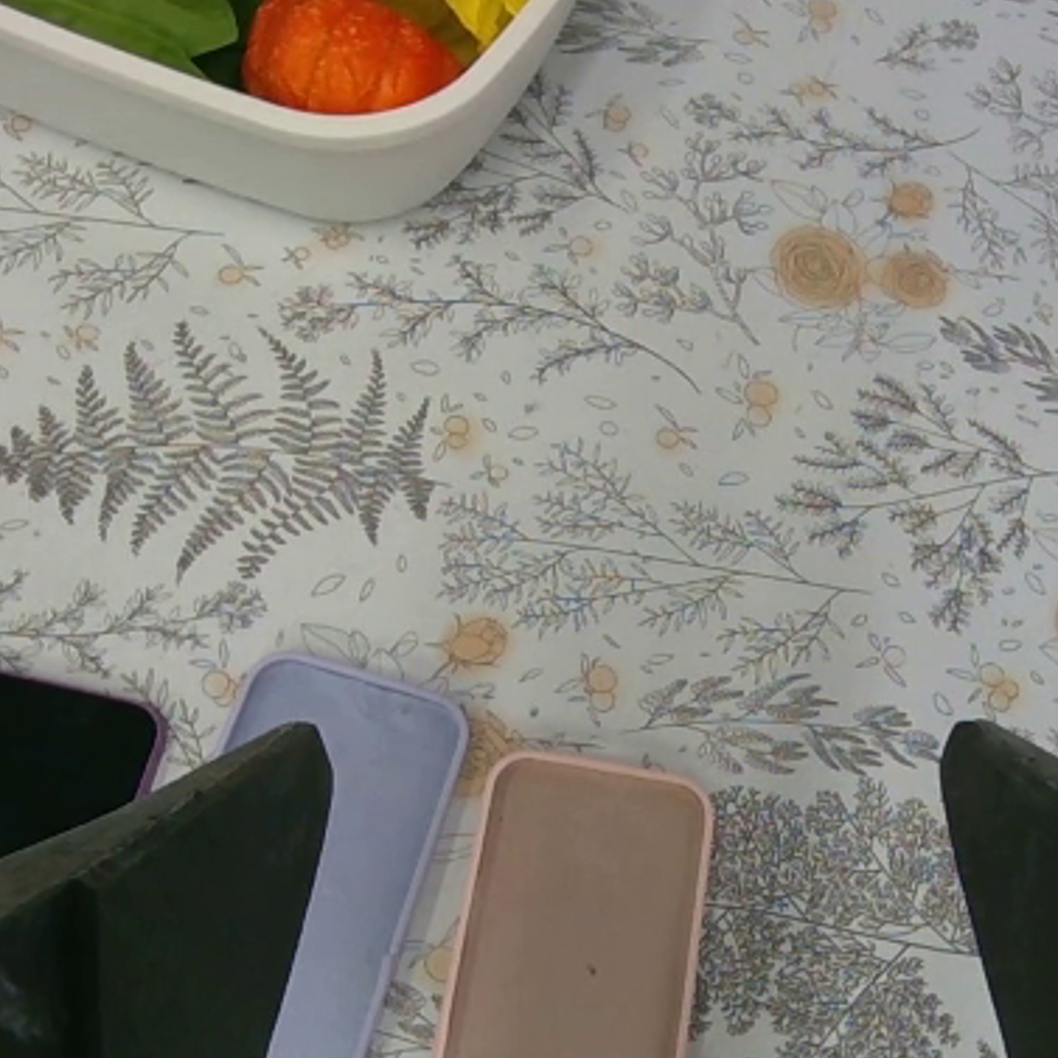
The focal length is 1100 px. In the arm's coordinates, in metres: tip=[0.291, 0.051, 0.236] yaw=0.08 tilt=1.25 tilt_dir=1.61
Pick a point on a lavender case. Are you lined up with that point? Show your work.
Lavender case: pixel (394, 739)
Spot straight below the gripper: (562, 924)
Offset right in the image ≈ -0.056 m
Offset up in the image ≈ 0.059 m
Image right, in the arm's axes = (cos(yaw), sin(yaw)) = (cos(0.08), sin(0.08)) = (0.997, 0.080)
Image up, in the arm's axes = (-sin(yaw), cos(yaw)) = (-0.080, 0.997)
Move = offset right × image right + offset up × image up = -0.056 × (0.997, 0.080) + 0.059 × (-0.080, 0.997) = (-0.061, 0.054) m
Goal = tip + move = (0.291, 0.051) + (-0.061, 0.054) = (0.230, 0.105) m
Distance to move = √((-0.061)² + 0.054²) = 0.081 m
Lined up (within 0.02 m)? 0.081 ≥ 0.02, so no
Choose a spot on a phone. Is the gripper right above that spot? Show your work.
Phone: pixel (21, 756)
Spot straight below the gripper: (562, 924)
Offset right in the image ≈ -0.172 m
Offset up in the image ≈ 0.050 m
Image right, in the arm's axes = (cos(yaw), sin(yaw)) = (cos(0.08), sin(0.08)) = (0.997, 0.080)
Image up, in the arm's axes = (-sin(yaw), cos(yaw)) = (-0.080, 0.997)
Move = offset right × image right + offset up × image up = -0.172 × (0.997, 0.080) + 0.050 × (-0.080, 0.997) = (-0.175, 0.036) m
Goal = tip + move = (0.291, 0.051) + (-0.175, 0.036) = (0.116, 0.087) m
Distance to move = √((-0.175)² + 0.036²) = 0.179 m
Lined up (within 0.02 m)? 0.179 ≥ 0.02, so no
